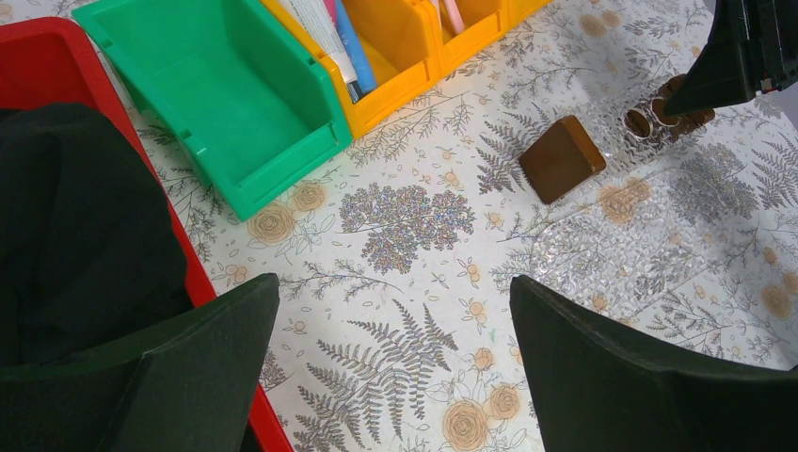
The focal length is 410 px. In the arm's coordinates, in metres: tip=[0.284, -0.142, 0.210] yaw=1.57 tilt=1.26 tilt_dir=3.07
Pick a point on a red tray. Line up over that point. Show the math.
Red tray: pixel (51, 68)
Spot straight below the gripper: (341, 342)
Gap right in the picture ~ -0.230 m
Gap up in the picture ~ 0.181 m
Picture right, in the arm's axes = (cos(yaw), sin(yaw)) = (cos(1.57), sin(1.57)) = (0.001, 1.000)
Picture up, in the arm's axes = (-sin(yaw), cos(yaw)) = (-1.000, 0.001)
Move = gap right * picture right + gap up * picture up = -0.230 * (0.001, 1.000) + 0.181 * (-1.000, 0.001) = (-0.181, -0.230) m
Goal = tip + move = (0.284, -0.142) + (-0.181, -0.230) = (0.103, -0.372) m
Length of the move = sqrt((-0.181)**2 + (-0.230)**2) = 0.293 m
Already lined up (within 0.02 m)? 0.293 >= 0.02, so no
